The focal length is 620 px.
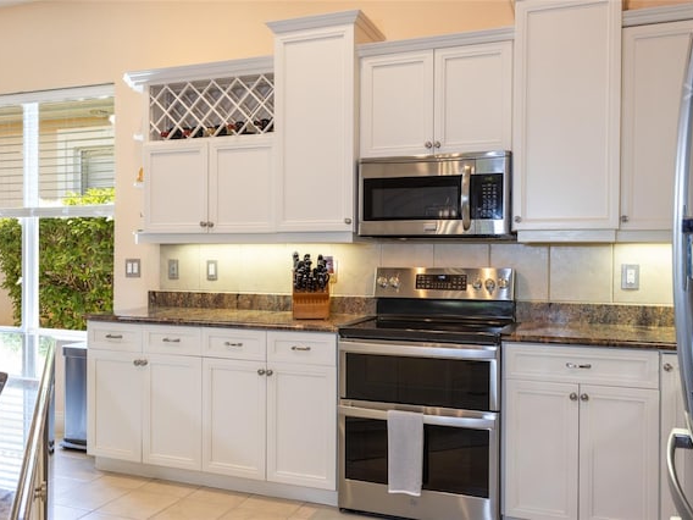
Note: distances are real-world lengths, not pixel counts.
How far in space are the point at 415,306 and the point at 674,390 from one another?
131cm

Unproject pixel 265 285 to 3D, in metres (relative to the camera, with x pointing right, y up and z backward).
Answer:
(-0.49, -0.15, -3.75)

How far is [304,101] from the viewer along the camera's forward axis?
129 inches

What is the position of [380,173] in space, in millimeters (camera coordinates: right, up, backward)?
(171, 439, -3141)

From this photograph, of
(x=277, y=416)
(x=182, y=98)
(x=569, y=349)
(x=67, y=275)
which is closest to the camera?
(x=569, y=349)

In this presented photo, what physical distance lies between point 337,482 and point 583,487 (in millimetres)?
1103

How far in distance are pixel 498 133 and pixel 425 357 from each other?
1.13 m

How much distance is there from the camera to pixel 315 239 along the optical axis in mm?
3277

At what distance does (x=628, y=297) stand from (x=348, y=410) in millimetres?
1491

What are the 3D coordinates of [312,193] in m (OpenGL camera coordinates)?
(-0.18, 0.35, -3.26)

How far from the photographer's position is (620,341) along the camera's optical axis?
99.4 inches

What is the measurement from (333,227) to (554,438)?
1.46 m

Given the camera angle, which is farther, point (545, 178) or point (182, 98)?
point (182, 98)

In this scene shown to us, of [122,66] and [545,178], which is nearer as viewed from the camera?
[545,178]

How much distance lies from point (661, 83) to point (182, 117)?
2572 millimetres

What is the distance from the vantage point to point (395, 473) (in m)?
2.77

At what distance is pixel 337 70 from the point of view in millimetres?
3207

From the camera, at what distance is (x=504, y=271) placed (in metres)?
3.17

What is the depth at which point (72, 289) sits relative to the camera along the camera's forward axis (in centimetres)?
450

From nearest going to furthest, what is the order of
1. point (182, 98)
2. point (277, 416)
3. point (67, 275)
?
1. point (277, 416)
2. point (182, 98)
3. point (67, 275)

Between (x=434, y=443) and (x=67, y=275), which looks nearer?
(x=434, y=443)

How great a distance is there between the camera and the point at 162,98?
3724 millimetres

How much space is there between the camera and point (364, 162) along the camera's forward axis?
3.17 meters
